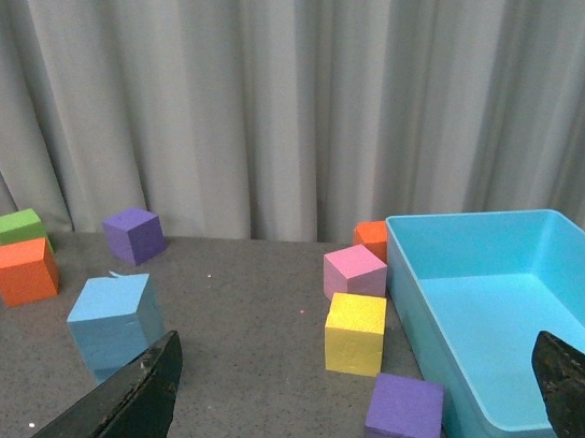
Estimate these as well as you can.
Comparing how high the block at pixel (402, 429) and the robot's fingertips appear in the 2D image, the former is lower.
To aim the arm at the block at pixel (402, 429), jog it 6.0 centimeters to the right and 21.6 centimeters down.
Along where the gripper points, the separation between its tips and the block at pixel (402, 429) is 13.7 centimeters.
